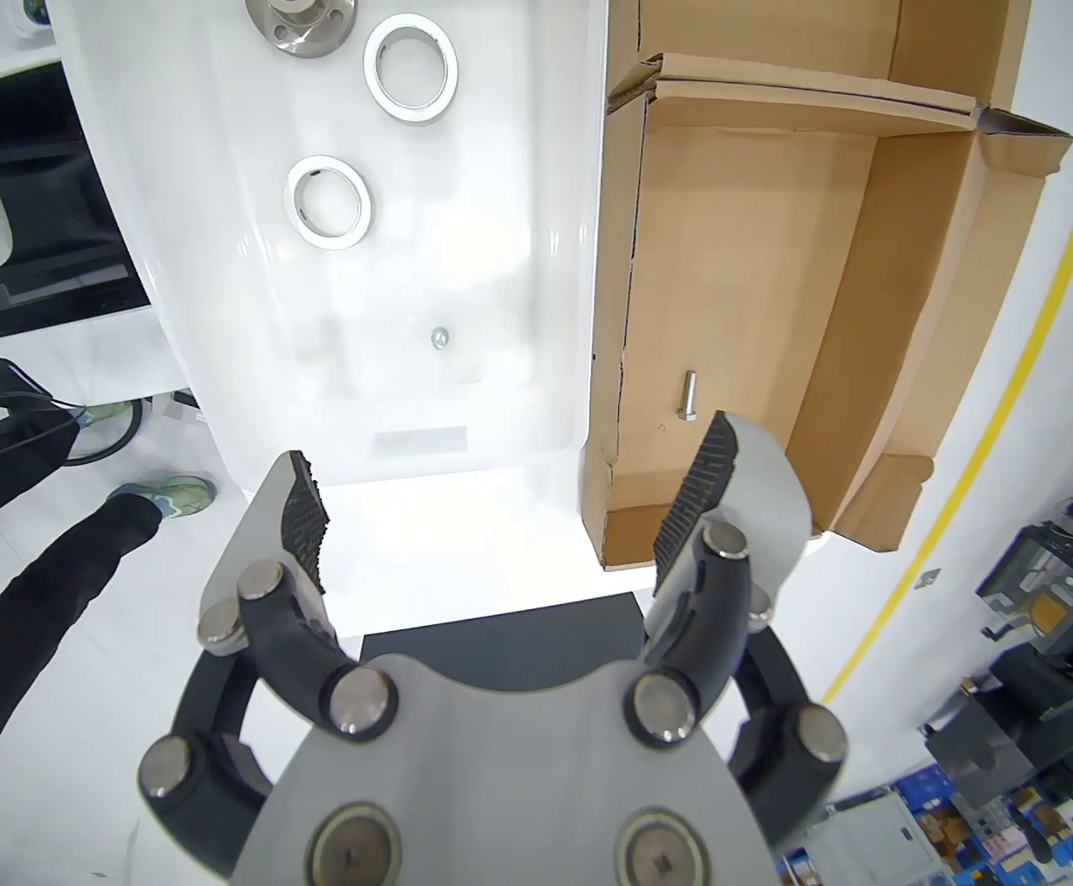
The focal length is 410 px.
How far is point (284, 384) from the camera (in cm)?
29.2
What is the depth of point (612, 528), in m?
0.37
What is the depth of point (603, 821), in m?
0.05
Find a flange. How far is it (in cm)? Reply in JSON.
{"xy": [303, 20], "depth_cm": 18.8}
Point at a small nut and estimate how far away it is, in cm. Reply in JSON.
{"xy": [441, 336], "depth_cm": 28.4}
